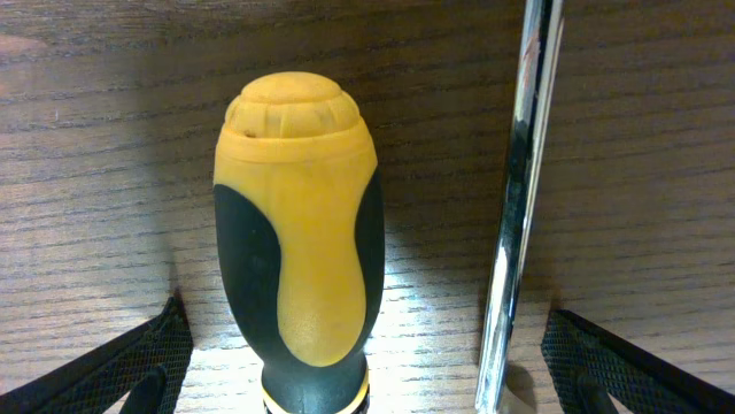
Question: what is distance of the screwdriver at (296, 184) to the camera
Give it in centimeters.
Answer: 5.2

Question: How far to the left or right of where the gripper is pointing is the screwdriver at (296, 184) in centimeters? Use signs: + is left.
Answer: 0.9

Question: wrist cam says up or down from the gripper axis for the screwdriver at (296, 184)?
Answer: up

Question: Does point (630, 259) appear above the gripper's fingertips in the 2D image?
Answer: yes

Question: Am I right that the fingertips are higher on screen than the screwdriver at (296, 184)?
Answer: no

